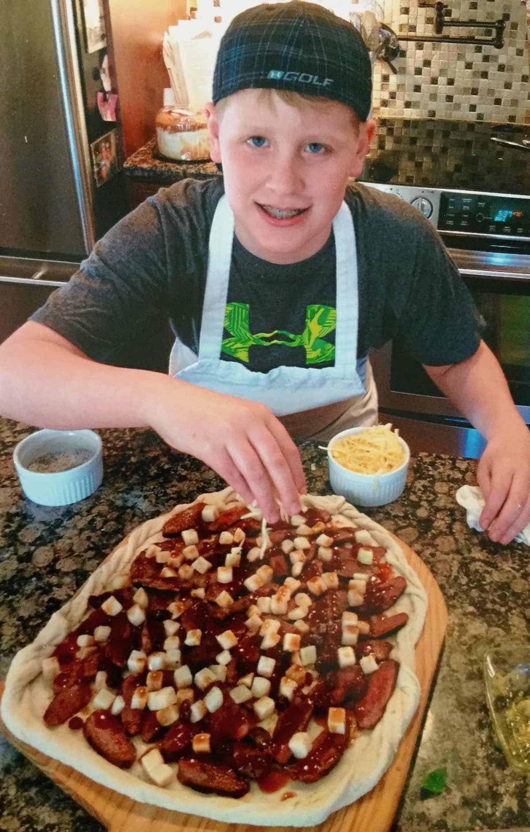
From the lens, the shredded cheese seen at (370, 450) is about 116.9 centimetres away.
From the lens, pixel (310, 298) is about 127.7 centimetres away.
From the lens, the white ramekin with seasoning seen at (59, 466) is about 117.2 centimetres away.
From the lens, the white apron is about 129.9 centimetres away.
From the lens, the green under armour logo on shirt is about 129.2 centimetres away.
